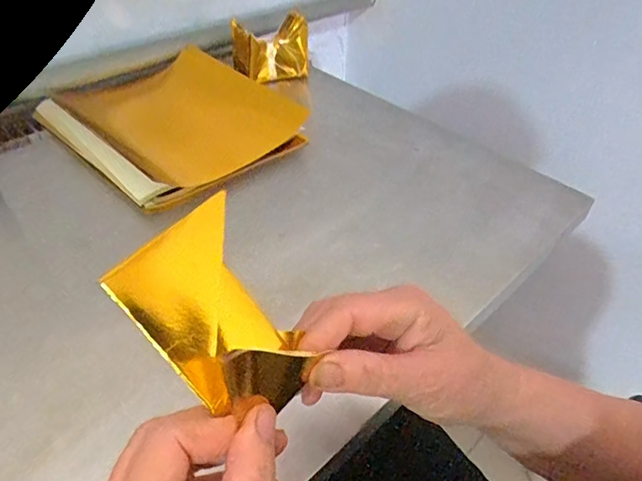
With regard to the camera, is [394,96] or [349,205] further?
[394,96]

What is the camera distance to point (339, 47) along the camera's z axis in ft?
3.306

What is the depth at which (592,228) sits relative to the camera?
0.792 m

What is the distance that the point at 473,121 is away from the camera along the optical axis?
96.8cm

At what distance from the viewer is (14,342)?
358 mm

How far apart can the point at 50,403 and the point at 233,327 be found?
7.21 inches

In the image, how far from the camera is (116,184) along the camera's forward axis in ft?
1.598

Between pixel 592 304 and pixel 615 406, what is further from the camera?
pixel 592 304

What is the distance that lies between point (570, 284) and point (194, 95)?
695 mm

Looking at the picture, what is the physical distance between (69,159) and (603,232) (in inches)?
31.28

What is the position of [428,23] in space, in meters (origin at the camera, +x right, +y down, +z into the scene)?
(0.181, -0.366, 0.819)

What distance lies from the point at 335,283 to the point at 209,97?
31.4 centimetres

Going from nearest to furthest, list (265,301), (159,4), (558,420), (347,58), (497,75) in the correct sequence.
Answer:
(558,420) → (265,301) → (159,4) → (497,75) → (347,58)

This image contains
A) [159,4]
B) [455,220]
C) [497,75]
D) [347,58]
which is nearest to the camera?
[455,220]

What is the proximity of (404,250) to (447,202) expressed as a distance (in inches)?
3.45

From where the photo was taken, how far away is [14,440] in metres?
0.311

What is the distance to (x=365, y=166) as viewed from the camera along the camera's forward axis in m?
0.551

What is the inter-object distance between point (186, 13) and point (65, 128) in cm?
30.3

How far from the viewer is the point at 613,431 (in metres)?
0.285

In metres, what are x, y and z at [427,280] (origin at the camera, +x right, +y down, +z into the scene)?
(0.095, 0.036, 0.432)

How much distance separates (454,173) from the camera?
53.8cm

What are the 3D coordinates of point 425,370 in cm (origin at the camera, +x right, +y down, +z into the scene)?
(5.3, 6.6, 24.4)

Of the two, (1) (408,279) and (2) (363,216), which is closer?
(1) (408,279)
